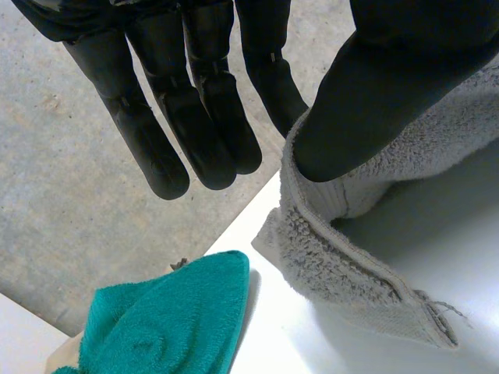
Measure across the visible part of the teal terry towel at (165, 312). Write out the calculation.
Real size ≈ 17.0 cm
Edges: (89, 312), (244, 312)
Apparent size = 244 − 89 = 155 px
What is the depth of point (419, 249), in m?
0.234
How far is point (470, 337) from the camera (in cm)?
16.9
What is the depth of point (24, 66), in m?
0.541
